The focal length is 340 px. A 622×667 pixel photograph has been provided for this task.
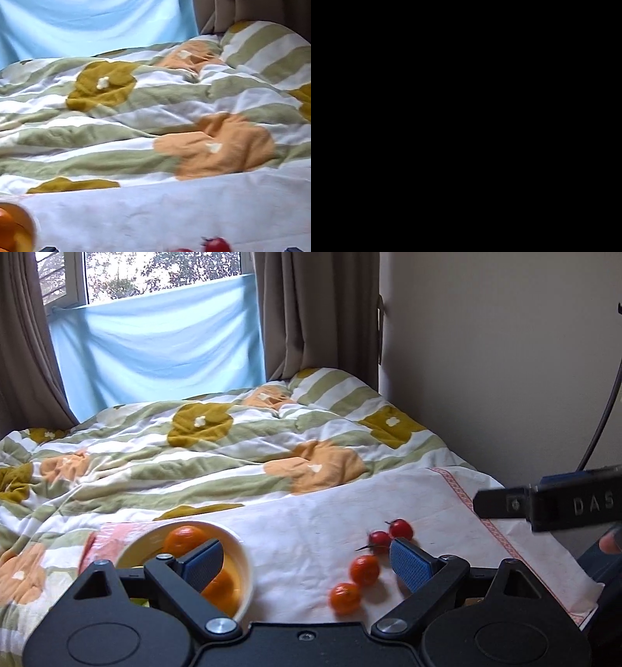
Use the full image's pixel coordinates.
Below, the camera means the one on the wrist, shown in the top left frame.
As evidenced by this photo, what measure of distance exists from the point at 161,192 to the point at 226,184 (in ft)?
0.294

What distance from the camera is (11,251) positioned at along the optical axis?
0.407 metres

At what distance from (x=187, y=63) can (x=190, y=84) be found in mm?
219

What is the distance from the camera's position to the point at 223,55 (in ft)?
4.028

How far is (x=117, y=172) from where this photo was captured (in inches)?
30.86

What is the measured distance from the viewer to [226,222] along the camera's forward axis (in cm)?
39.5

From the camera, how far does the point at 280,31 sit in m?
1.092

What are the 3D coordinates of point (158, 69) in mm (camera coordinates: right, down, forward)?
(10, -178, 1059)

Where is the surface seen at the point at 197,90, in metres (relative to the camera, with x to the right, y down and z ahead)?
(0.117, -0.101, 0.953)

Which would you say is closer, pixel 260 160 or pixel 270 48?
pixel 260 160

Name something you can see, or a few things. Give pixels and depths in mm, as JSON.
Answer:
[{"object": "bowl", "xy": [26, 225], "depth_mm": 426}, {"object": "white cloth", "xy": [256, 209], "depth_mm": 404}]

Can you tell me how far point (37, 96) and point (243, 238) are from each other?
39.23 inches

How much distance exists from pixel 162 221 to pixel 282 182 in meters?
0.168

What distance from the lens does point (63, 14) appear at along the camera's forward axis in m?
1.553

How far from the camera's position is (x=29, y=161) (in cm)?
92.2

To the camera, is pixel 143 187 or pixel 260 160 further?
pixel 260 160

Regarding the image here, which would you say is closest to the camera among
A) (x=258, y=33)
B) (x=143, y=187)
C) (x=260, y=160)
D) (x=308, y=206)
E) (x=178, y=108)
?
(x=308, y=206)

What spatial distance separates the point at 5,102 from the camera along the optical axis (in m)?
1.195
